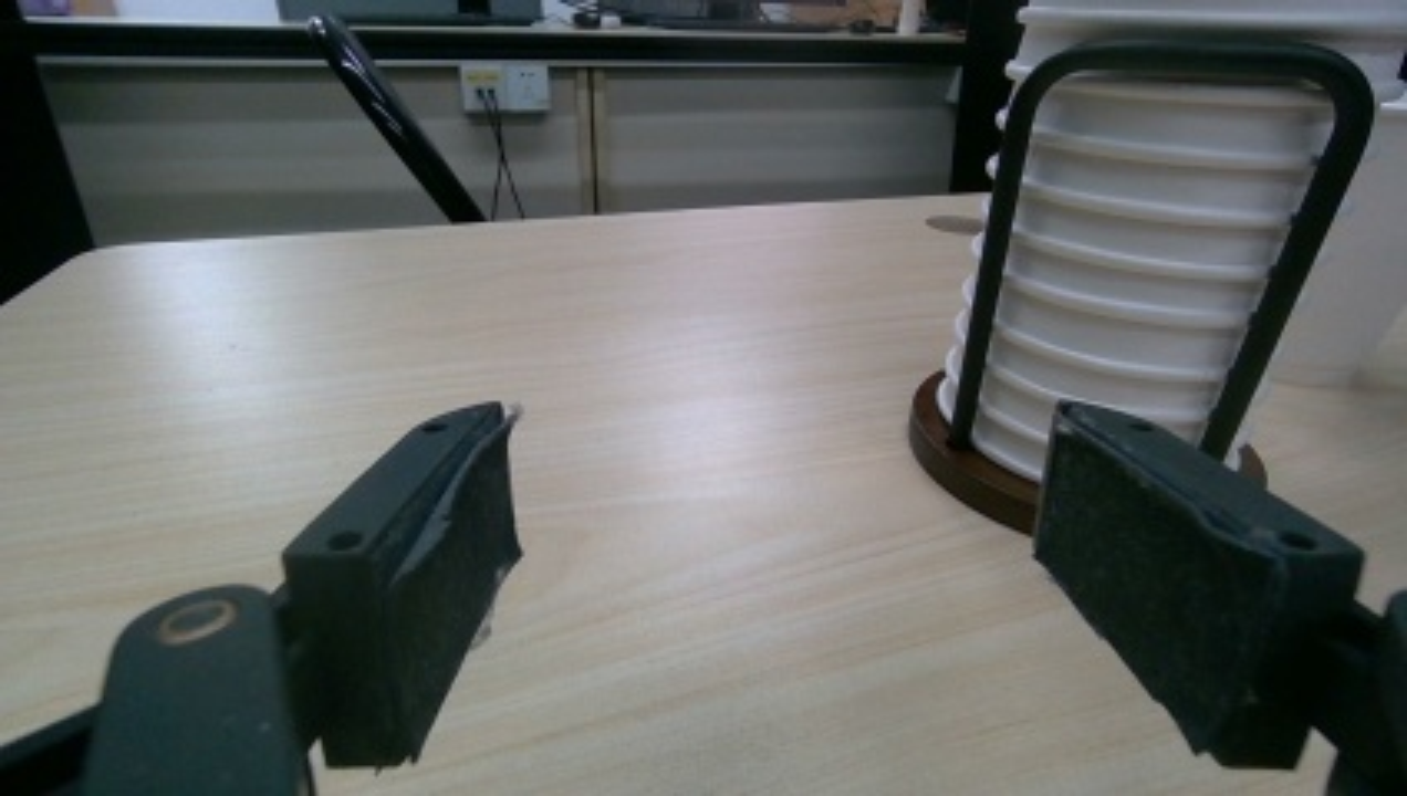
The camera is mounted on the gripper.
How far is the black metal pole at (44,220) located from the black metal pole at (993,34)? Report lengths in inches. 61.4 inches.
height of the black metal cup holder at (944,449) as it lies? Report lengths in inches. 5.0 inches.
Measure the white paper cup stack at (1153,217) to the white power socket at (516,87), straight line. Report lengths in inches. 58.8 inches.
